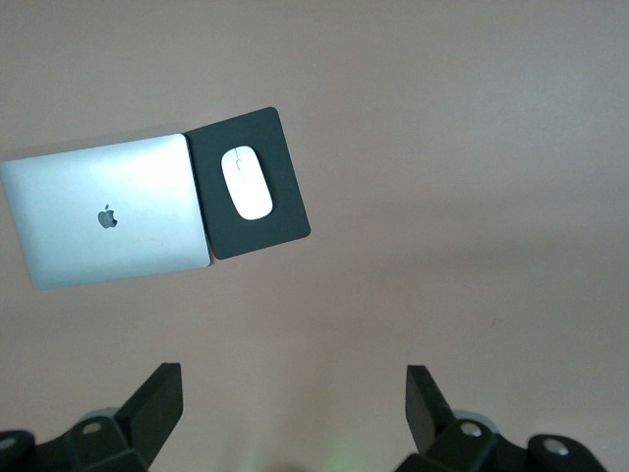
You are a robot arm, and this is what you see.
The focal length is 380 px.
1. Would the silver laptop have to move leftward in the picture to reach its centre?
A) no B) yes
A
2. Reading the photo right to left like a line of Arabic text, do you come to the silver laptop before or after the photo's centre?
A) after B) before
A
